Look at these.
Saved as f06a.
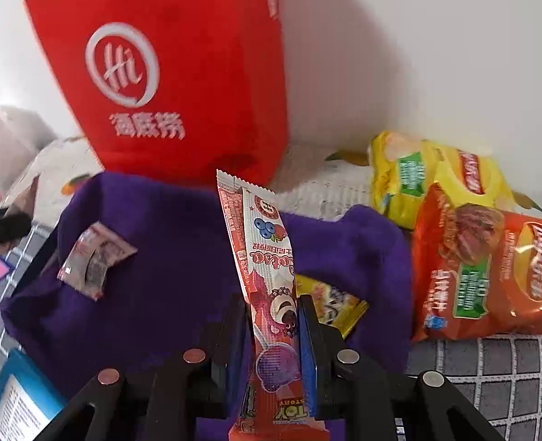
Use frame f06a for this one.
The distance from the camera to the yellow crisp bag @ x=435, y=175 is 22 cm.
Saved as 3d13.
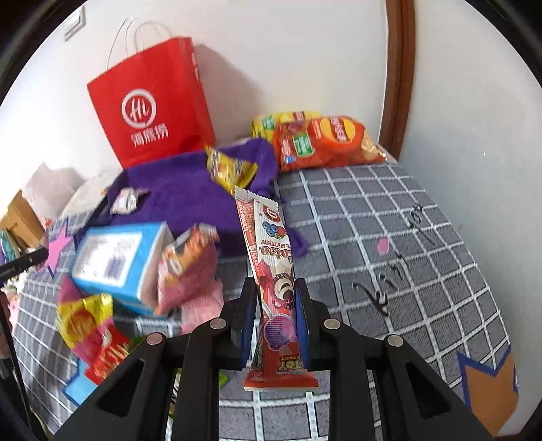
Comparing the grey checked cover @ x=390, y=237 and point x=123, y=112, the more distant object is point x=123, y=112.
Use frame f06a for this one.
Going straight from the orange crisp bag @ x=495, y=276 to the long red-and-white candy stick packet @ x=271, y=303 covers 18 cm.
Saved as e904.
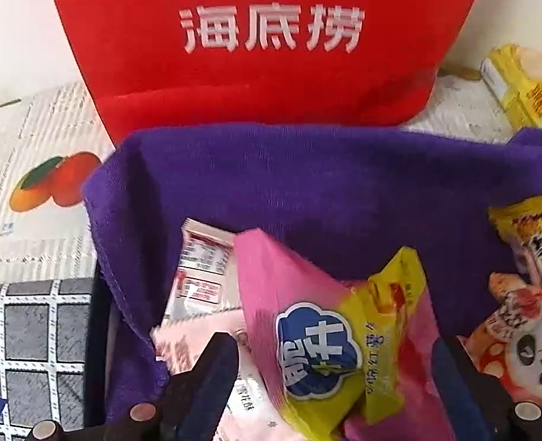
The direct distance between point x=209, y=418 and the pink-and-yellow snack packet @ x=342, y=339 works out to 5 cm.
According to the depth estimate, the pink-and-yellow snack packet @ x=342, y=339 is 11 cm from the camera.
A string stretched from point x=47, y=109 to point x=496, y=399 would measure 37 cm.
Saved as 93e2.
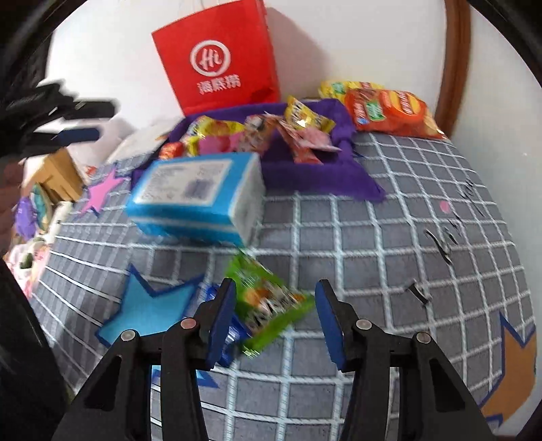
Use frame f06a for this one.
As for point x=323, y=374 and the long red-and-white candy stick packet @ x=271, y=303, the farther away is the long red-and-white candy stick packet @ x=271, y=303.
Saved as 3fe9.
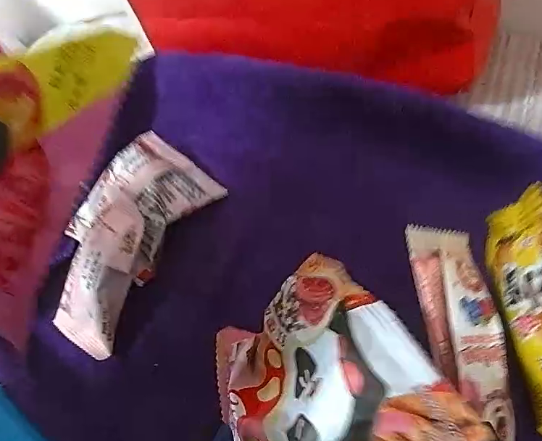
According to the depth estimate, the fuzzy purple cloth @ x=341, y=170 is 22 cm from the camera.
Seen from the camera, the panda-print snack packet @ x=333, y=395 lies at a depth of 11 cm.
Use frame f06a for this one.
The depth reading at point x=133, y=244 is 25 cm.
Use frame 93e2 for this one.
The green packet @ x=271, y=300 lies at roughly 14 cm from the camera.
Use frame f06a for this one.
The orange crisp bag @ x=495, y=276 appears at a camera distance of 16 cm.
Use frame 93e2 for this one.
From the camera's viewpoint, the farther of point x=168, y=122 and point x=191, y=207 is point x=168, y=122.
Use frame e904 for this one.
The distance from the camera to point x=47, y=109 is 28 cm.
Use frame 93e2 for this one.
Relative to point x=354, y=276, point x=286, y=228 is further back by 4 cm.
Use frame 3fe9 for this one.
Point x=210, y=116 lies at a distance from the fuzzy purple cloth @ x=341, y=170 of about 9 cm.
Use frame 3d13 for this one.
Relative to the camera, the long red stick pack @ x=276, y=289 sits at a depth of 11 cm.
